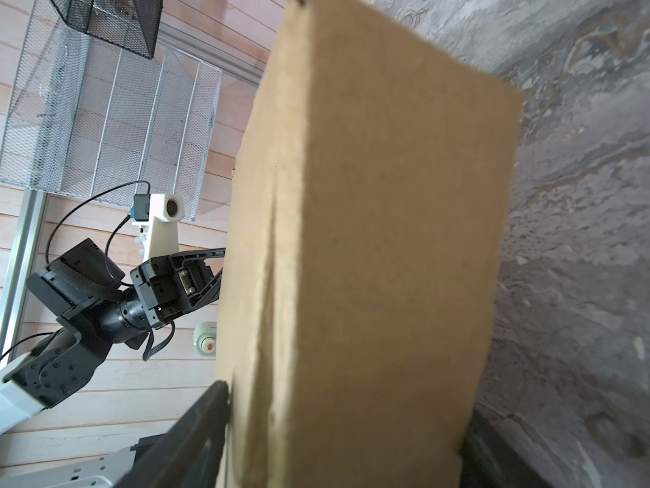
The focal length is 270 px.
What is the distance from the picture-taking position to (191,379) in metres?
0.747

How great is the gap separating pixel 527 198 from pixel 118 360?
848mm

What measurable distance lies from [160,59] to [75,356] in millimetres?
627

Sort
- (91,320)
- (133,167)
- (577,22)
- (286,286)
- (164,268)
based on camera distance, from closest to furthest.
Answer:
(286,286) < (577,22) < (164,268) < (91,320) < (133,167)

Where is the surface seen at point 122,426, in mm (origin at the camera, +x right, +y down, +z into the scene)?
(-485, 410, 670)

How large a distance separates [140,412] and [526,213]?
88.0cm

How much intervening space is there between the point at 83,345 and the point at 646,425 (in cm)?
44.5

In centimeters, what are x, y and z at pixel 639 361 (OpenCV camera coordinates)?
(10.2, 3.5, 8.8)

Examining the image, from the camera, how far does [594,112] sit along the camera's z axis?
0.352 feet

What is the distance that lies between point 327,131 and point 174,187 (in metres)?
0.700

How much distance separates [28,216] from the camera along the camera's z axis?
558 millimetres

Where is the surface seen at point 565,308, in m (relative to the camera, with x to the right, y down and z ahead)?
(0.095, 0.024, 0.106)

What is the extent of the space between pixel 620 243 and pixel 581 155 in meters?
0.036

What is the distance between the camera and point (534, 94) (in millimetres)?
129

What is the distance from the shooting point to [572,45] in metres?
0.118

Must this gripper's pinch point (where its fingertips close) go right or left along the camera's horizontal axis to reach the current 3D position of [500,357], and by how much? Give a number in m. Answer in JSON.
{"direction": "right", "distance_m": 0.080}

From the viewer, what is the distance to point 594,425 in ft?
0.311

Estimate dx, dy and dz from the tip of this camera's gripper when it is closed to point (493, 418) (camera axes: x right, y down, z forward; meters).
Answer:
(0.076, 0.025, 0.028)

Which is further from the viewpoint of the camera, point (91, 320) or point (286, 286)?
point (91, 320)

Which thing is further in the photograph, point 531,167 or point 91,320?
point 91,320

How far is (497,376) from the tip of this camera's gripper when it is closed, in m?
0.084

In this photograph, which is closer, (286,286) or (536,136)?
(286,286)

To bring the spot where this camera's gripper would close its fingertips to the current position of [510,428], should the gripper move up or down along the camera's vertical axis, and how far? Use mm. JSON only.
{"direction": "down", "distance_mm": 25}

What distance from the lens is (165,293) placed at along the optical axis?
0.305 meters

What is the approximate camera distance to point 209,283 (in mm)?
320

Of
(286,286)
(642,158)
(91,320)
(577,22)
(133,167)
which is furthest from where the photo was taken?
(133,167)

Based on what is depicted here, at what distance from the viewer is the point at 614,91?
0.103 m
